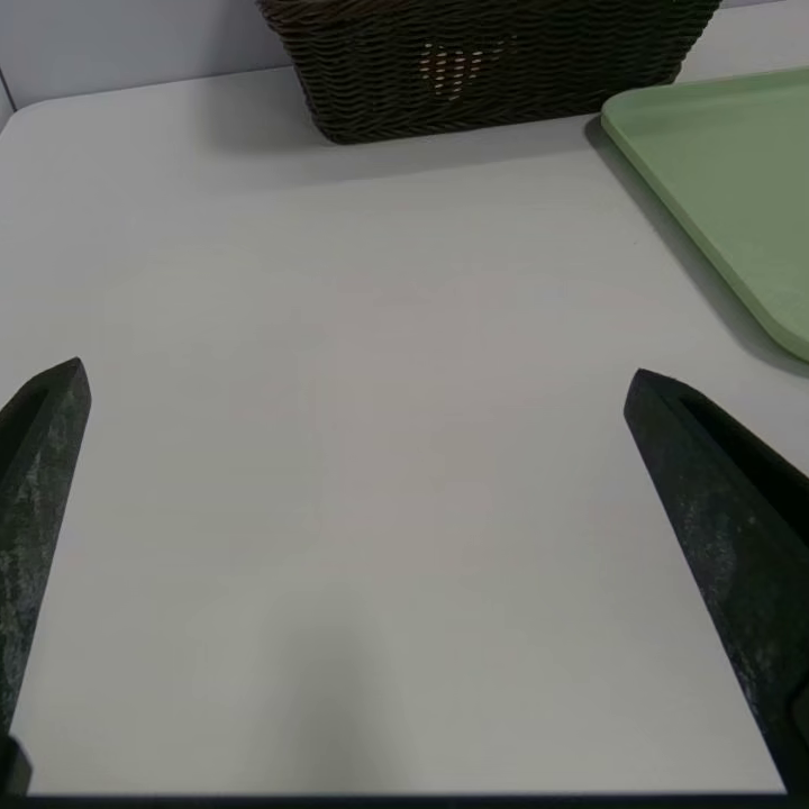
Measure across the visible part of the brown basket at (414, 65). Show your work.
Physical span ≈ 24.3 cm
Edges: (297, 71), (676, 71)
Apparent span = 676 - 297 = 379 px
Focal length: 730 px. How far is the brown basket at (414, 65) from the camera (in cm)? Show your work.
Depth = focal length * physical span / apparent span = 730 * 24.3 / 379 = 46.8 cm
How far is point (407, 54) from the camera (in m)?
0.425
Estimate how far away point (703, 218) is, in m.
0.360
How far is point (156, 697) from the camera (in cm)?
22.5
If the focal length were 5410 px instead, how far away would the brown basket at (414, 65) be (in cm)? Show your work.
Depth = focal length * physical span / apparent span = 5410 * 24.3 / 379 = 346.9 cm
